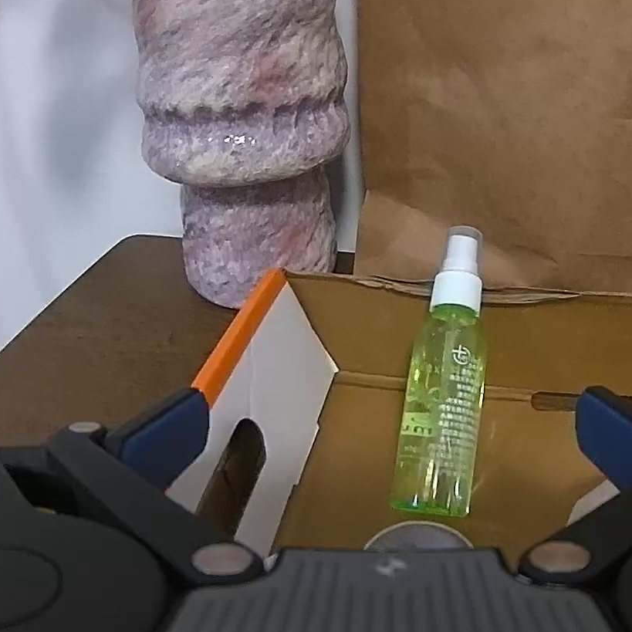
[INFO] the green spray bottle at x=444, y=398 measured width: 0.03 m.
[INFO] the green spray bottle at x=444, y=398 camera distance: 0.23 m.
